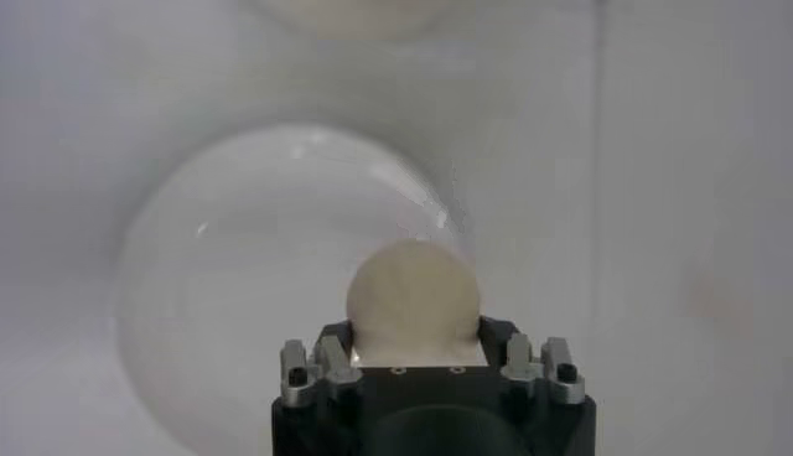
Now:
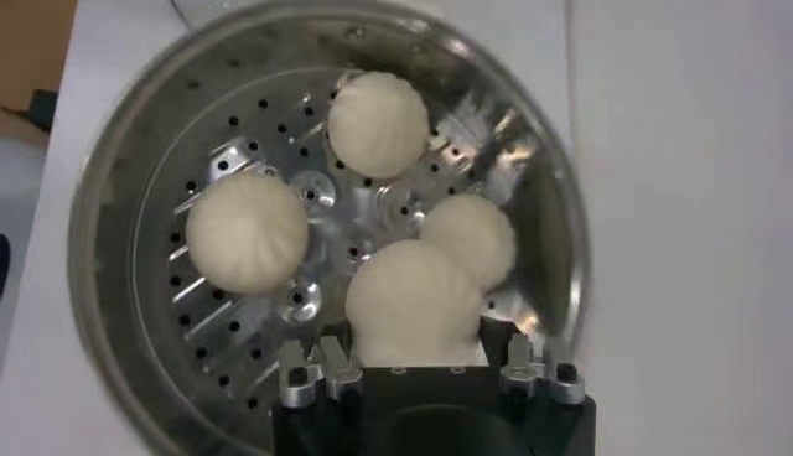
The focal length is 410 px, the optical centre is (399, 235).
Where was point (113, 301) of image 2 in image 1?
out of view
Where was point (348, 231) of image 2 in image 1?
out of view
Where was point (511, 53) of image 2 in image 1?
out of view
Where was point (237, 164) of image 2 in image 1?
out of view
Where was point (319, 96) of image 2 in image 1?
out of view
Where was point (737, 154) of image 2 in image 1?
out of view
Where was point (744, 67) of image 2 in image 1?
out of view
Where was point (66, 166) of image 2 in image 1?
out of view
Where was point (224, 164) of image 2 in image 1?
out of view
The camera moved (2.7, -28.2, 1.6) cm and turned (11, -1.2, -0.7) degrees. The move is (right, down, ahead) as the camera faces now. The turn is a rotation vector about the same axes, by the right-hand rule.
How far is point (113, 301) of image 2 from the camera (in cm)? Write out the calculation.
In image 1: out of view, so can't triangulate
Depth by eye ≈ 20.9 cm
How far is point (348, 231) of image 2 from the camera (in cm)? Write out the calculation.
In image 1: out of view, so can't triangulate
Depth by eye ≈ 29.8 cm
